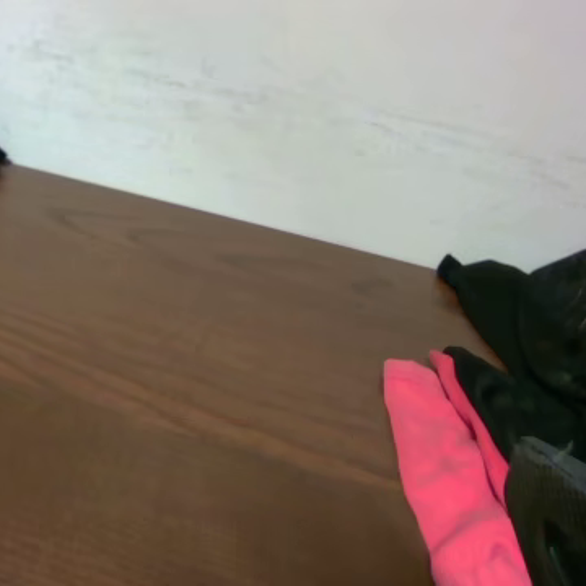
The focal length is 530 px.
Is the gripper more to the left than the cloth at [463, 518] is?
Yes.

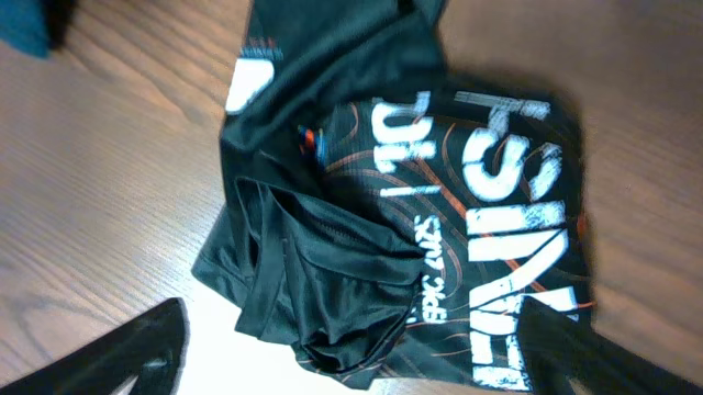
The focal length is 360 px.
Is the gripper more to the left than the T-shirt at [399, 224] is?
Yes.

